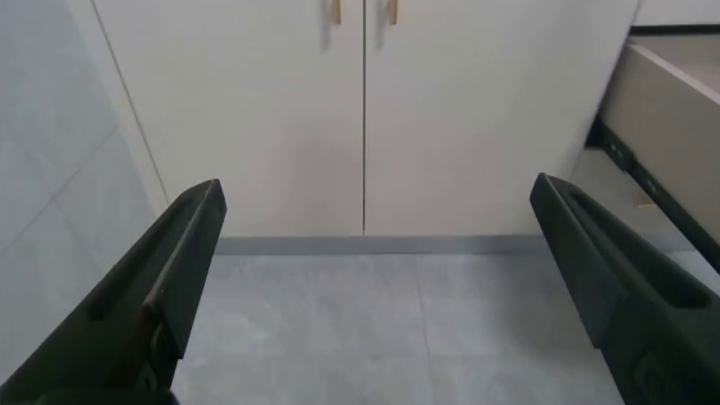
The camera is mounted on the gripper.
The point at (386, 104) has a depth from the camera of 0.725 m.
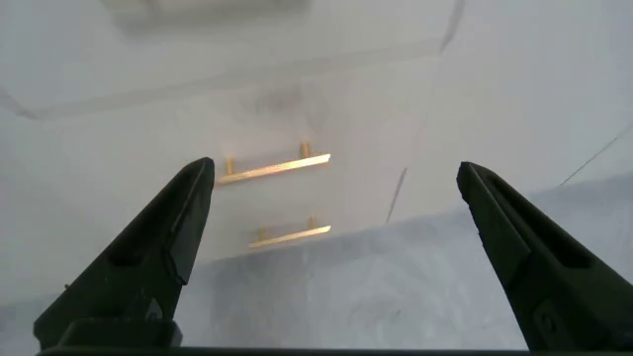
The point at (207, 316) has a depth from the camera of 0.709 m.
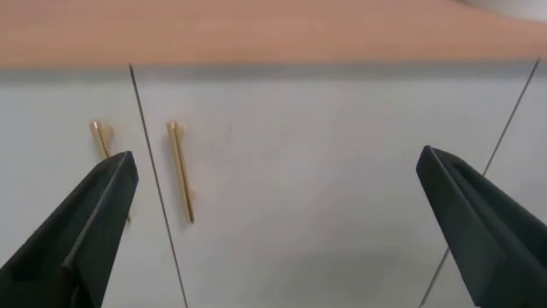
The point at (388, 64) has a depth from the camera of 0.379 m.
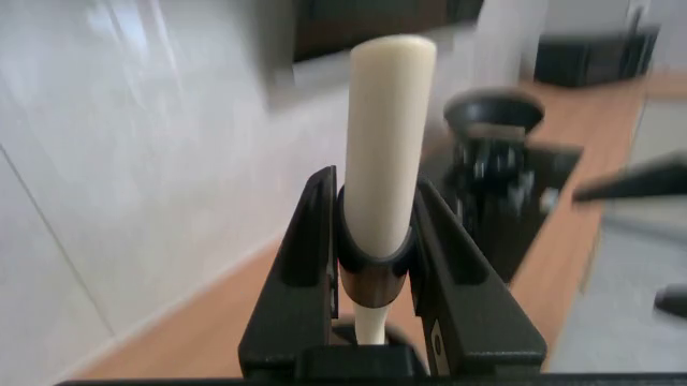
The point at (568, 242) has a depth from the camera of 0.713 m.
